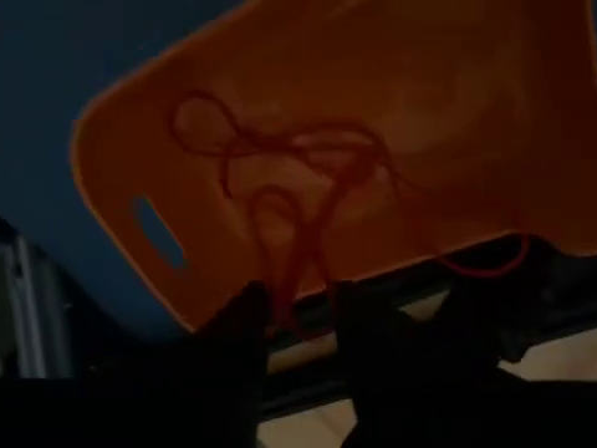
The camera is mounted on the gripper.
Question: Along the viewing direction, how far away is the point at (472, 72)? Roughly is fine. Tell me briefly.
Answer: Depth: 15 cm.

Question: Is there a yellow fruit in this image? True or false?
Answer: False.

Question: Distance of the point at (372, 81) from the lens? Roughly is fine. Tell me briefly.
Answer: Maybe 15 cm.

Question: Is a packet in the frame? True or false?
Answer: False.

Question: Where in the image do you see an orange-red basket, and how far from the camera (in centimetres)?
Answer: (387, 136), 16 cm

